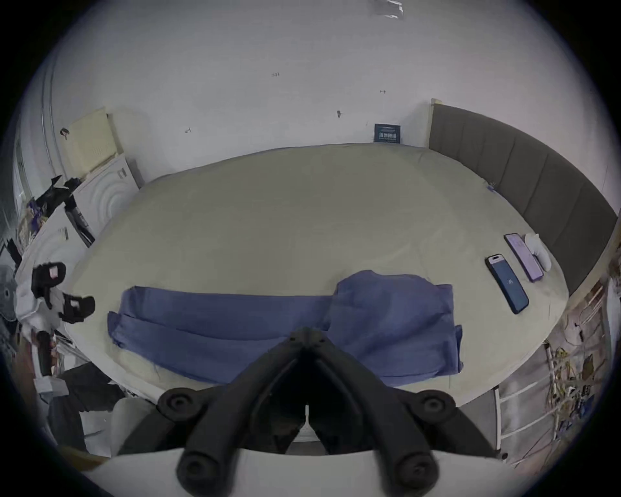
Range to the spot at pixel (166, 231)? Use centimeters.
47.5cm
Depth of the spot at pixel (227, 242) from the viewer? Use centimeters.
40.4cm
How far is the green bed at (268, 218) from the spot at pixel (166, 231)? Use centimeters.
36.1cm
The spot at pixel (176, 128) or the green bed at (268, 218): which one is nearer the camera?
the green bed at (268, 218)
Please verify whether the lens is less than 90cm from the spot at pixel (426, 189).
yes
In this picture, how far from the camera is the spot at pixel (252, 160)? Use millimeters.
880mm
